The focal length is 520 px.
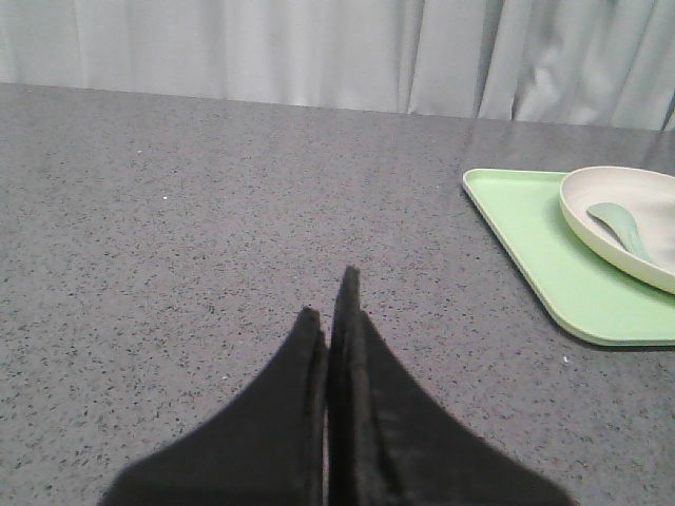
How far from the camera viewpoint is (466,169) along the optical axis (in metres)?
0.613

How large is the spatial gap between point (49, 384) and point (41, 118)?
409mm

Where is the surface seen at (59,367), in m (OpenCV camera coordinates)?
(-0.164, 0.081, 0.306)

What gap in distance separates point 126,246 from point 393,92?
1.523ft

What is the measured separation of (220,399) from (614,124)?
764 mm

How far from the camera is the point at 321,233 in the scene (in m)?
0.459

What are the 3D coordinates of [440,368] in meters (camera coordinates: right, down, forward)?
(0.067, 0.091, 0.339)

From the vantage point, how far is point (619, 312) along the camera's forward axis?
0.407m

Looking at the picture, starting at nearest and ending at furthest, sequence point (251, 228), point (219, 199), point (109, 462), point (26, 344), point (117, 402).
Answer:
1. point (109, 462)
2. point (117, 402)
3. point (26, 344)
4. point (251, 228)
5. point (219, 199)

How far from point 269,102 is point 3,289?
1.486ft

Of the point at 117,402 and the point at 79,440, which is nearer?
the point at 79,440

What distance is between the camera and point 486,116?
0.781 m

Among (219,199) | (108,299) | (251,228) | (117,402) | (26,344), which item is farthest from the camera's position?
(219,199)

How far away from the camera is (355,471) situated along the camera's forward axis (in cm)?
7.3

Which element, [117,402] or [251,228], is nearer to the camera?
[117,402]

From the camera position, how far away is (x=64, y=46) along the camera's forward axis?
0.658 m

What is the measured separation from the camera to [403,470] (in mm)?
62

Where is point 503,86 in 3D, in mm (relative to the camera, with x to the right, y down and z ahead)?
(241, -208, 759)

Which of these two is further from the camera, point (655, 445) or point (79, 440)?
point (655, 445)

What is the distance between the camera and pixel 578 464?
291 mm

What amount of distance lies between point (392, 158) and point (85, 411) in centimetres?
43.0

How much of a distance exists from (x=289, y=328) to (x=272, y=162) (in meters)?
0.258

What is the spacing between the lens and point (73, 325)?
335 millimetres
